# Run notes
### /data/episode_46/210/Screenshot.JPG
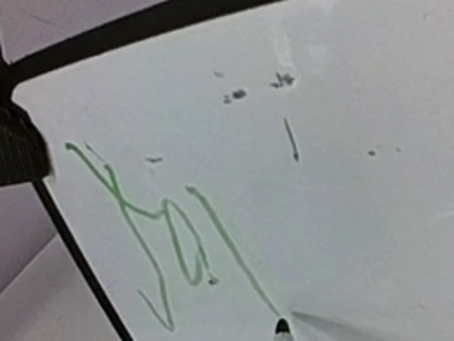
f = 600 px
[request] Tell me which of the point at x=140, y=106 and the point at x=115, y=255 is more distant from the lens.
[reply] point at x=115, y=255
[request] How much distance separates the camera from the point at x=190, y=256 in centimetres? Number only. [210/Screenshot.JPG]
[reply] 15.1
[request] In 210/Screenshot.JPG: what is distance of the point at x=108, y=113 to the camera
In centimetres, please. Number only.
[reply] 14.1
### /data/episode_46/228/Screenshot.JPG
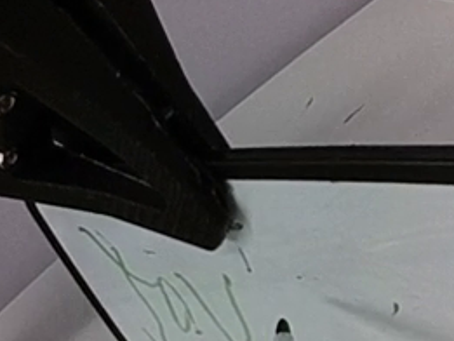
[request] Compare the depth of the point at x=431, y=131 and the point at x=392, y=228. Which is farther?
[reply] point at x=431, y=131
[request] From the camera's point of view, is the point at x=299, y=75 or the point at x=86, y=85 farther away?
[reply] point at x=299, y=75
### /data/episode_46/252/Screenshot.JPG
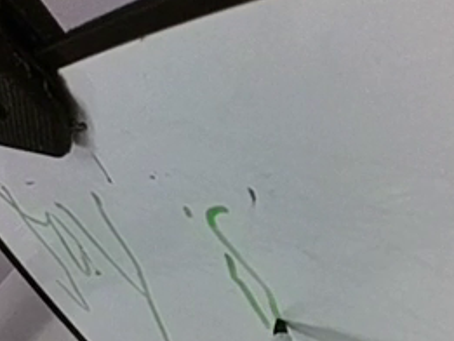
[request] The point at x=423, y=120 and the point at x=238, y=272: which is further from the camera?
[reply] point at x=238, y=272
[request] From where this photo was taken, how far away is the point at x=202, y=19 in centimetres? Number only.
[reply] 9.2
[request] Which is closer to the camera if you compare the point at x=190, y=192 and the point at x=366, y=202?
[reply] point at x=366, y=202
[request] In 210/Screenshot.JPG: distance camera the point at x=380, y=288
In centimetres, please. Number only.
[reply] 11.5
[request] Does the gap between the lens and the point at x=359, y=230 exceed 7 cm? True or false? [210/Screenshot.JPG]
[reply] True
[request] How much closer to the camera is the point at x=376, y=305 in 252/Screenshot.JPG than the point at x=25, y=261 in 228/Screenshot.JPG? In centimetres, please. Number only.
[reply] 51.5
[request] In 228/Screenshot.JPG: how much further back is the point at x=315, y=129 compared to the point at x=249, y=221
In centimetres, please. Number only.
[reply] 40.3
